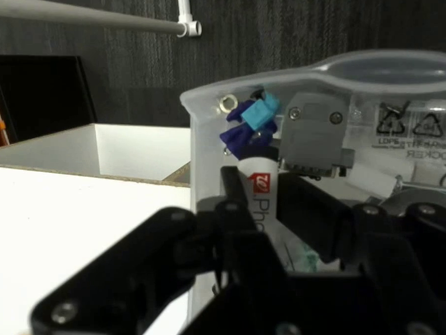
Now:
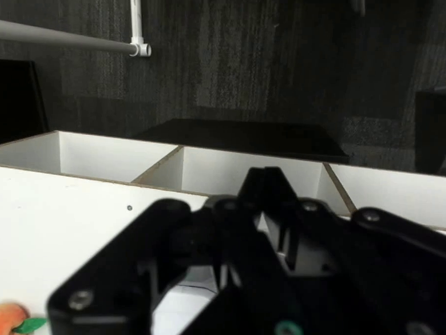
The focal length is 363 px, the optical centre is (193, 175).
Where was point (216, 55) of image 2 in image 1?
[278, 24]
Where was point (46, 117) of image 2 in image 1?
[95, 115]
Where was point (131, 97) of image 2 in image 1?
[183, 85]
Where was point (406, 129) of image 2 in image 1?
out of view
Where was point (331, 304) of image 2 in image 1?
on the gripper
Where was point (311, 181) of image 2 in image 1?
hidden
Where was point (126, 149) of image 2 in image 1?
[171, 139]
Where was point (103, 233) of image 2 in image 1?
hidden
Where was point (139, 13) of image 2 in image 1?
out of view
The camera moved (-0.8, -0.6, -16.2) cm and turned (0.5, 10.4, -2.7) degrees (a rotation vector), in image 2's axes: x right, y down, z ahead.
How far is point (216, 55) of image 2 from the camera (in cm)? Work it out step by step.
Same point in image 1: (278, 24)
Lens distortion: small
Without the rotation = (278, 24) rotated by (-0.5, -10.4, 2.7) degrees = (217, 34)
Disparity in y = 34 − 55 = -21 px
Pixels from centre = 34 − 175 = -141 px
Depth = (focal length × move down − pixels from centre × move ahead) / disparity = (363 × (-0.6) − (-141) × (-16.2)) / (-21) = (-217.8 − 2284.2) / (-21) = -2502 / (-21) = 119.1 cm
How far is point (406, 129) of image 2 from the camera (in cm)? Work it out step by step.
Same point in image 1: out of view, so can't triangulate
Estimated depth ≈ 114.3 cm
